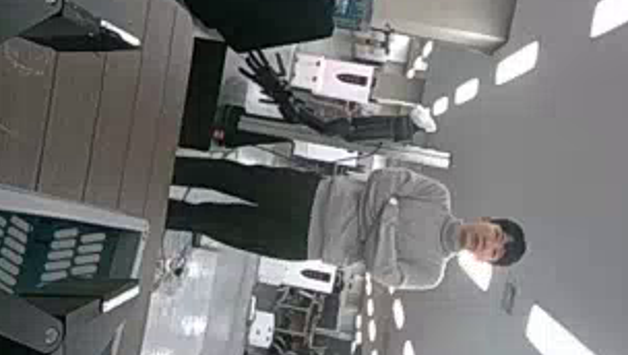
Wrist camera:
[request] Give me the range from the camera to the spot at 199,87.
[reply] about 2.26 m
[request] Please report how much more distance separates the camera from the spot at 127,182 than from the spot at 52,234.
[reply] about 0.25 m
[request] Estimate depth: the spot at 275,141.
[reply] about 2.43 m
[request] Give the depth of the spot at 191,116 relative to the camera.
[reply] about 2.28 m
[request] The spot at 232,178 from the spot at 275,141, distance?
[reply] about 0.51 m
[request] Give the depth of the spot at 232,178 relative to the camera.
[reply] about 1.99 m
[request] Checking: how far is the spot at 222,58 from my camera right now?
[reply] about 2.24 m
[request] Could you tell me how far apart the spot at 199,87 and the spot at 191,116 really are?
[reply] about 0.15 m
